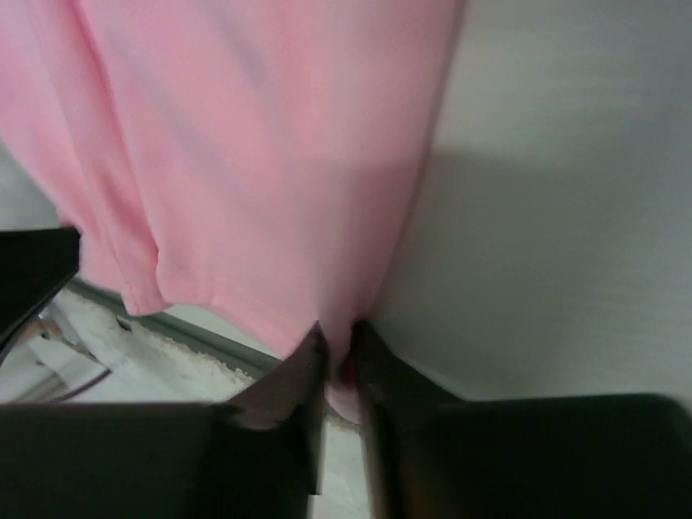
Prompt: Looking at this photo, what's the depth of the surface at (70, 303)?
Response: 35.3 cm.

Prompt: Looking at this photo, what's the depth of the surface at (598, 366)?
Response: 9.7 cm.

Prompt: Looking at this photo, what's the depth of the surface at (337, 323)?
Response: 13.0 cm.

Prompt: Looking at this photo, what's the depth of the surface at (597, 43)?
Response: 6.4 cm.

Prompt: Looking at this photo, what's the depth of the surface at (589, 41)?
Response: 6.5 cm.

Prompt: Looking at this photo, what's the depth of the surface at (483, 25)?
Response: 7.0 cm.

